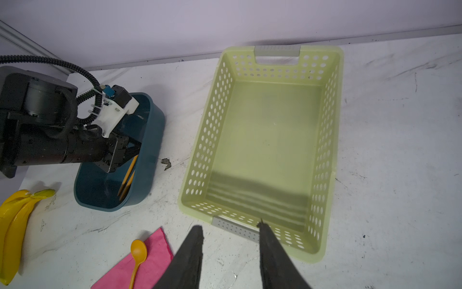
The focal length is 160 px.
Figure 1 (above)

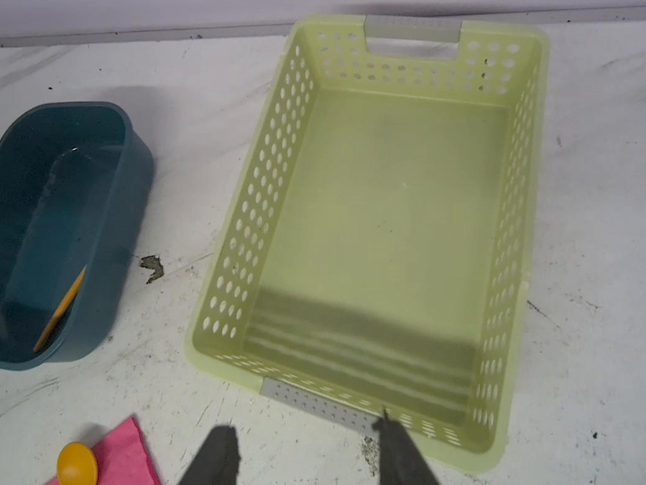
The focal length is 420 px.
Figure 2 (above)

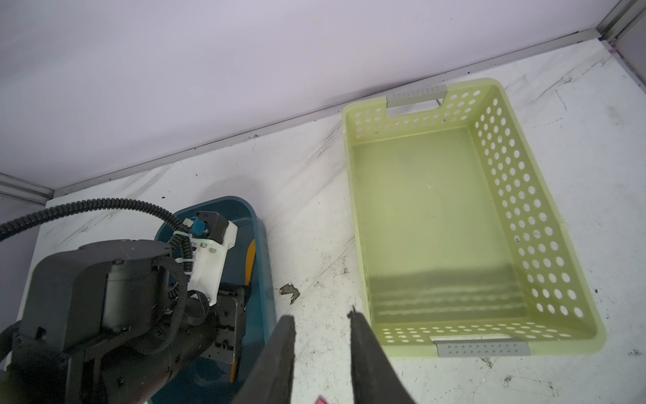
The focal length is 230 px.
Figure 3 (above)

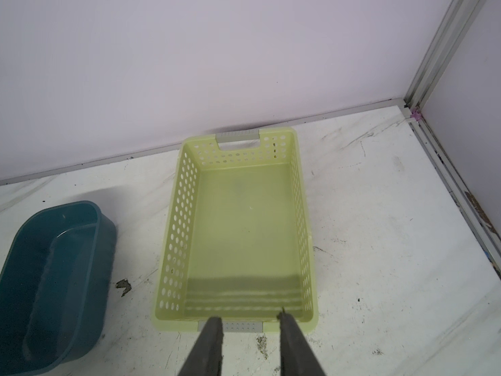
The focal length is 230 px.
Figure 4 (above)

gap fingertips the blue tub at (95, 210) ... 43 cm
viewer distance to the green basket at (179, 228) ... 38 cm
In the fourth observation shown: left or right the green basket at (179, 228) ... left
